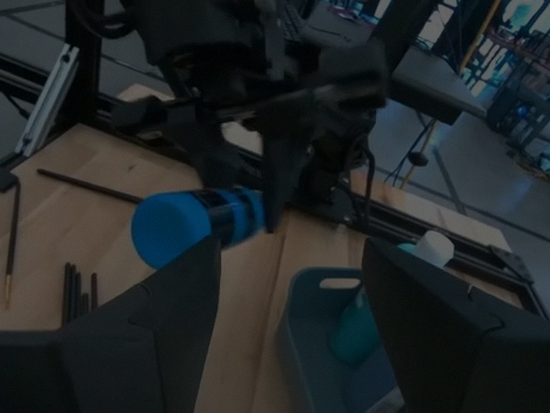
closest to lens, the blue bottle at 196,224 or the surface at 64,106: The blue bottle at 196,224.
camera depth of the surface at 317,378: 0.36 meters.
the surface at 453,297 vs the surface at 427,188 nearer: The surface at 453,297.
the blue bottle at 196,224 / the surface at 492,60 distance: 5.36 meters.
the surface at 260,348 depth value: 0.36 meters.
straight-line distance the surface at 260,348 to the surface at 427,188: 2.74 meters.
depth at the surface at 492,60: 4.49 meters.
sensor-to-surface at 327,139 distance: 0.49 meters.
